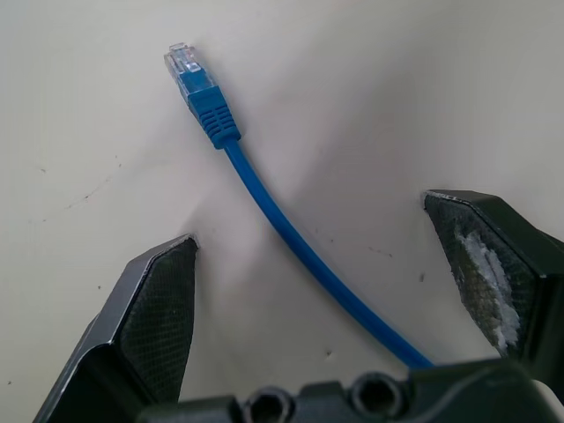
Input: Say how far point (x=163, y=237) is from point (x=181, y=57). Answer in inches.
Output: Approximately 2.4 inches
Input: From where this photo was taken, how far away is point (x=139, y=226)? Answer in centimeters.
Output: Approximately 10.9 centimeters
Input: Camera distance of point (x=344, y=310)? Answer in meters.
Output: Approximately 0.099 meters
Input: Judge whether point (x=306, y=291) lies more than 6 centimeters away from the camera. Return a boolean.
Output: True
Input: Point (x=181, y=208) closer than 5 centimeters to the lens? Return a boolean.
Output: False
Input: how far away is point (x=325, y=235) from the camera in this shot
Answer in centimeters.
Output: Approximately 10.4 centimeters
